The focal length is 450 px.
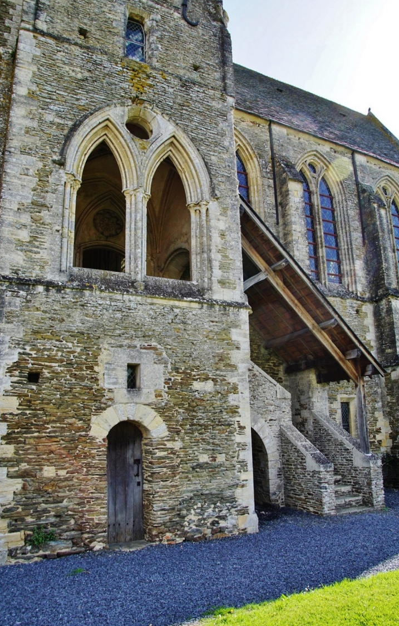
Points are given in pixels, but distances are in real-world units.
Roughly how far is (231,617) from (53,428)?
11.5ft

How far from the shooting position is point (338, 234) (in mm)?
14874

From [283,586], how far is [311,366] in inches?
255

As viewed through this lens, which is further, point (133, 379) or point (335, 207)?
point (335, 207)

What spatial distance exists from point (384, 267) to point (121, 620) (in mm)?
12693

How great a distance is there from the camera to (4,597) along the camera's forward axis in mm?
4778

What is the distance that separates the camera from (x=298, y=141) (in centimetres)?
1468

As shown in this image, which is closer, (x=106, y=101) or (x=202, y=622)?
(x=202, y=622)

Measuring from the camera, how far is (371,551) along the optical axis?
6.64m

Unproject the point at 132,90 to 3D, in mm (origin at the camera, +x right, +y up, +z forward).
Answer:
(-1256, 4192, 8532)

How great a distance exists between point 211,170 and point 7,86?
13.3 feet

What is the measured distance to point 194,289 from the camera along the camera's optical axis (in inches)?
325

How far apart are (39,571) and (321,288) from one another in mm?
10572

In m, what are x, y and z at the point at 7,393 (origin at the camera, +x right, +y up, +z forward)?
(-2.70, -1.13, 6.36)

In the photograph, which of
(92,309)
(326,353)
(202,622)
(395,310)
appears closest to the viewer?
(202,622)

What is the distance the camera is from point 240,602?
4747mm

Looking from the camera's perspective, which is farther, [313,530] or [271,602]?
[313,530]

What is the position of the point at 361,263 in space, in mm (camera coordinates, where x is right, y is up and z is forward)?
(5252, 1592, 14662)

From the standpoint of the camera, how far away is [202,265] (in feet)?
27.8

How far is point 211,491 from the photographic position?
739cm

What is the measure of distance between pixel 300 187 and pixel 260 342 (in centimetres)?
498

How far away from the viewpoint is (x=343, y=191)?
15.0 meters

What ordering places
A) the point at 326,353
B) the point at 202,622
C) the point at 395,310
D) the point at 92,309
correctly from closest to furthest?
1. the point at 202,622
2. the point at 92,309
3. the point at 326,353
4. the point at 395,310
